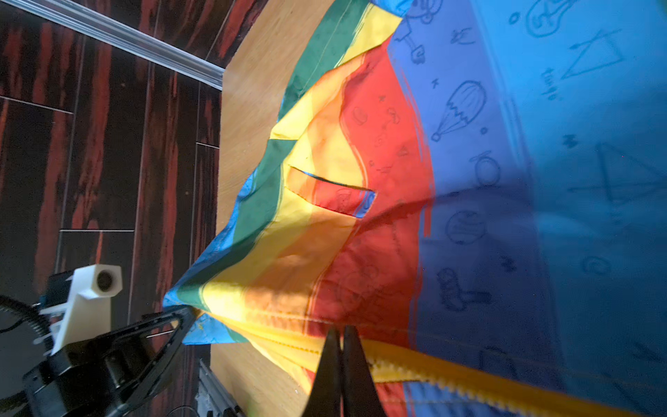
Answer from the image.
<question>Is the distance from the camera to the spot at pixel (198, 321) greater than the distance to the spot at pixel (470, 165)? Write 1 for yes and 0 for no.</question>
<answer>1</answer>
<question>Measure the straight-line distance from the spot at pixel (539, 274) to the spot at pixel (357, 33). Reply in plain English.</question>
<answer>23.9 cm or so.</answer>
<question>The spot at pixel (351, 295) is how far from the camera? Reply in plain English.</question>
<answer>Close to 12.9 cm.</answer>
<question>What distance is the spot at pixel (539, 274) from the camera at? Reply in plain English.</question>
<answer>Somewhere near 10.2 cm.</answer>
<question>closer to camera: the spot at pixel (360, 201) or the spot at pixel (120, 236)? Reply in plain English.</question>
<answer>The spot at pixel (360, 201), I think.</answer>
<question>Are the camera and the spot at pixel (357, 33) separated by more than 50 cm? Write 1 for yes and 0 for no.</question>
<answer>0</answer>
<question>Kindly provide the distance between the spot at pixel (351, 295) and the spot at pixel (120, 236). Reply in plain English.</question>
<answer>Best guess: 63.4 cm.</answer>
